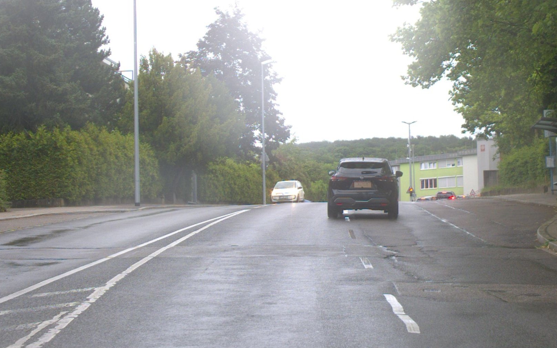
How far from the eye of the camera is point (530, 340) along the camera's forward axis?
33.2ft

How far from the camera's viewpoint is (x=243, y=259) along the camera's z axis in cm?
1775

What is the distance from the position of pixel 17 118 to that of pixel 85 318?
121 ft

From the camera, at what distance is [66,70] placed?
48.1 m

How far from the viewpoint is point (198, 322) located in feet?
36.2

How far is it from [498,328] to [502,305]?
146 centimetres

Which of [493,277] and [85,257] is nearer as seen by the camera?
[493,277]

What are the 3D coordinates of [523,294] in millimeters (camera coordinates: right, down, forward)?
(2804, 1367, 13558)

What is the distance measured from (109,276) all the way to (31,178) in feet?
98.4

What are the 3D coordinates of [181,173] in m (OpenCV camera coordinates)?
(-5.28, -0.02, 64.31)

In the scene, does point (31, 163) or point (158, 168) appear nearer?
point (31, 163)

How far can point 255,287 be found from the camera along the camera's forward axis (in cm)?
1411

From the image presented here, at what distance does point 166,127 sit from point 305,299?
51195 millimetres

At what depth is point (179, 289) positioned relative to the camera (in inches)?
553

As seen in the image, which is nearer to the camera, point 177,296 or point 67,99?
point 177,296

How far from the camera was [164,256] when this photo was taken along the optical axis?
1855 centimetres

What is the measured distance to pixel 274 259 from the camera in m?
17.7

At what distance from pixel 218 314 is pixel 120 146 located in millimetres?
41036

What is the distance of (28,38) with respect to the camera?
4765cm

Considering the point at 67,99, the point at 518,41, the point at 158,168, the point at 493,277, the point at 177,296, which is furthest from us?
the point at 158,168

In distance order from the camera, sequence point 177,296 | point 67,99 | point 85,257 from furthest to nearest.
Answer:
point 67,99 > point 85,257 > point 177,296

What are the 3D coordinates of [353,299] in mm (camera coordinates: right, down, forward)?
(812, 1351, 12769)

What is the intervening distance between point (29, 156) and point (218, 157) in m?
20.9
